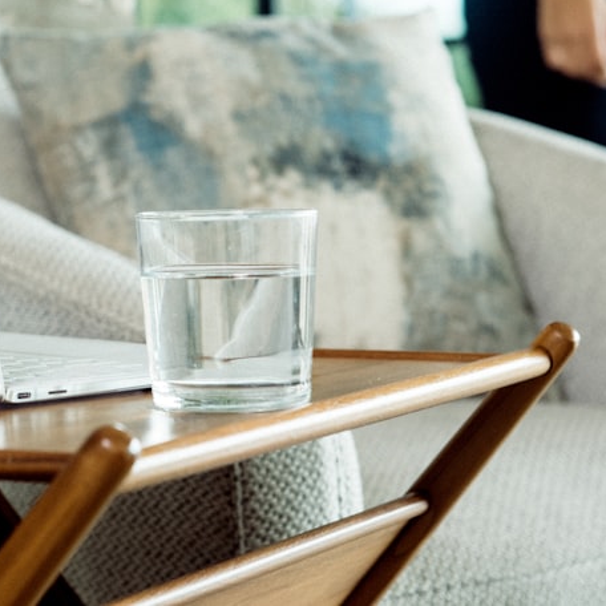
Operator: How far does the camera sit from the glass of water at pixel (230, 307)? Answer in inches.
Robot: 42.3
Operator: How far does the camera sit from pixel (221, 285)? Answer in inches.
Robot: 42.4
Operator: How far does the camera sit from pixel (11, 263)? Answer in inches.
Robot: 57.7
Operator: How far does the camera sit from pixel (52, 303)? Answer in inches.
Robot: 56.7
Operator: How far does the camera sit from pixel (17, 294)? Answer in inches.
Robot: 57.7
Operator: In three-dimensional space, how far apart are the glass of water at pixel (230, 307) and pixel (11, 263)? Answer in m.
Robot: 0.407
